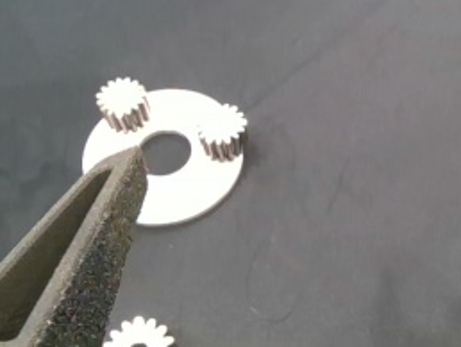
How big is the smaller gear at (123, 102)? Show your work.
Actual size ≈ 4.7 cm
Edge pixels: (113, 81), (137, 129)
Size in pixels = √((137 - 113)² + (129 - 81)²) = 54 px
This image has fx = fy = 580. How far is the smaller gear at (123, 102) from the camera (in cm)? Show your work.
Distance from the camera = focal length · actual size / size in pixels = 580 · 4.7 / 54 = 50.5 cm
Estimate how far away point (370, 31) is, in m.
0.597
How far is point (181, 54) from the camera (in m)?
0.580
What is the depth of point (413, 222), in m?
0.486
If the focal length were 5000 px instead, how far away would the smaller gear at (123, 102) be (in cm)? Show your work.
Distance from the camera = focal length · actual size / size in pixels = 5000 · 4.7 / 54 = 435.2 cm
